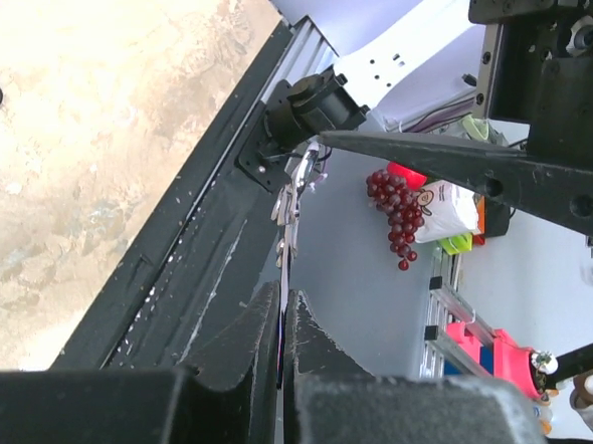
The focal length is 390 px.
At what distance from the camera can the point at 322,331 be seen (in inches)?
3.77

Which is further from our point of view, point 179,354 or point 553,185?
point 553,185

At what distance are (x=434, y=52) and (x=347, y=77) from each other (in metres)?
0.101

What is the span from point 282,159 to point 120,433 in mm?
550

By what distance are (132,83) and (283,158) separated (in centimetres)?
22.2

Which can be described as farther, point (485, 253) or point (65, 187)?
point (485, 253)

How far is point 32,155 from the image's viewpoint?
13.95 inches

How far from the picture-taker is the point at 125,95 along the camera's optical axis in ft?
1.424

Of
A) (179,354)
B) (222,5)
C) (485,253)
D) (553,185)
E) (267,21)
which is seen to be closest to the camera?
(179,354)

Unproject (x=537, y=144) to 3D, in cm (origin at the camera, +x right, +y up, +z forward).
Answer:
(10.3, 3.3, 16.3)

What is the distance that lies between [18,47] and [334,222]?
0.447m

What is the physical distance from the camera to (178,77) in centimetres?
49.3

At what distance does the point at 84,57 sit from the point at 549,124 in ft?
1.424

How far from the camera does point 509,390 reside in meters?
0.033

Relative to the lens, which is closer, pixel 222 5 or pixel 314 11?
pixel 222 5

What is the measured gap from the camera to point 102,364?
35.2 cm

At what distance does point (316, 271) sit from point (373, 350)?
0.496 meters

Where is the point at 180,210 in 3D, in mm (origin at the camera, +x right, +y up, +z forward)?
(-132, 13, 449)

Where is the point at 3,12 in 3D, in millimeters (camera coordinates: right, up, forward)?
(-271, 194, 367)

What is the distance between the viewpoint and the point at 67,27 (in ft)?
1.335

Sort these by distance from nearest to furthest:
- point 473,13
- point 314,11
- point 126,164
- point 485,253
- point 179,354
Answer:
point 179,354, point 473,13, point 126,164, point 314,11, point 485,253

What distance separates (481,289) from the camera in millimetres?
1106

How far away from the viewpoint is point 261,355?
86mm
